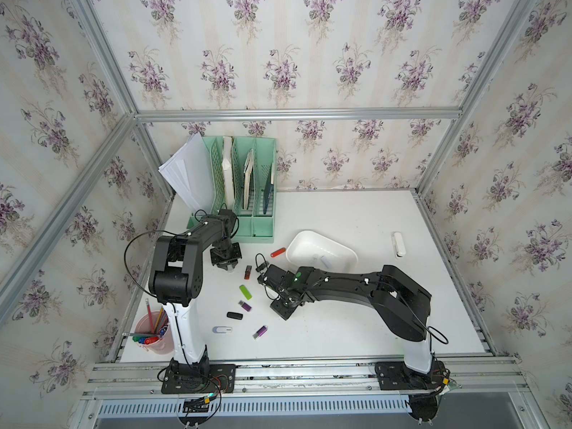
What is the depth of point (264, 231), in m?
1.083
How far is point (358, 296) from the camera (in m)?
0.522
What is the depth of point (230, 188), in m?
1.021
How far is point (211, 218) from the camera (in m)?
0.751
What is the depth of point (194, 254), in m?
0.545
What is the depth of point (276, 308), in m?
0.776
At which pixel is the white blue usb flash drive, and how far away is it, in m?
(325, 260), 0.994 m
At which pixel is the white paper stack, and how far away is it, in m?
(196, 184), 0.992 m
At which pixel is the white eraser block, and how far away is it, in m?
(399, 243), 1.010 m
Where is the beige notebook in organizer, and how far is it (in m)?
(246, 182), 1.032 m
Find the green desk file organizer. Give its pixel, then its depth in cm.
(243, 182), 102.8 cm
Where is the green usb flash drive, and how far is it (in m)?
(246, 293), 0.912 m
